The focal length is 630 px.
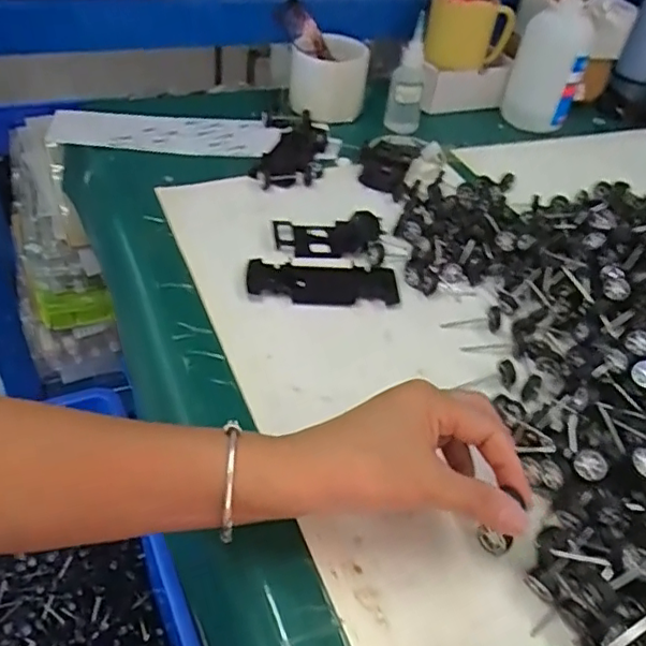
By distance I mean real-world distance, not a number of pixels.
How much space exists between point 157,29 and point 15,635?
808mm

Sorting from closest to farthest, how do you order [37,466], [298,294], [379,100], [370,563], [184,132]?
[37,466]
[370,563]
[298,294]
[184,132]
[379,100]

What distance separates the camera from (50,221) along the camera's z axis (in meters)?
0.910

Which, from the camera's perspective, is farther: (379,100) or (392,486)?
(379,100)

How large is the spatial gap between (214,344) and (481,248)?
0.826 ft

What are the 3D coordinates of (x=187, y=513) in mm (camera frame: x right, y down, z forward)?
(-68, 95, 313)

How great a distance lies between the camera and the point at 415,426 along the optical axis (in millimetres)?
324

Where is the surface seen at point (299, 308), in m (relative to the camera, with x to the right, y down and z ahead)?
(-0.018, -0.011, 0.495)

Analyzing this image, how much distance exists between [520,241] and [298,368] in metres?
0.241

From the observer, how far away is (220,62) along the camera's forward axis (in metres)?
1.534

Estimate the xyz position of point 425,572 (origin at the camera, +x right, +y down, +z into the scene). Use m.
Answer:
(0.057, 0.140, 0.351)

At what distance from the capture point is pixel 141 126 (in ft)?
2.241

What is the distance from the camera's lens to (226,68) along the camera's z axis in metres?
1.589

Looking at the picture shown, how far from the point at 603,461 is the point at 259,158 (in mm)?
449

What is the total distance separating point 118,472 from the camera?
31.0 centimetres

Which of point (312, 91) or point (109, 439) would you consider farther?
point (312, 91)

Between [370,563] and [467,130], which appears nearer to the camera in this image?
[370,563]

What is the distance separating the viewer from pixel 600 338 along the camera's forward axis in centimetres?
45.6

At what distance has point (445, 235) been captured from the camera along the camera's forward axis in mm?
562

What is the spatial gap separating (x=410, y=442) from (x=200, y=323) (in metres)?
0.212

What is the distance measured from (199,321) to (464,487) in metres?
0.240

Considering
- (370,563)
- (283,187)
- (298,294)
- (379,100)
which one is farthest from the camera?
(379,100)

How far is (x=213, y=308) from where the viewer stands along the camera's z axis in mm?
474
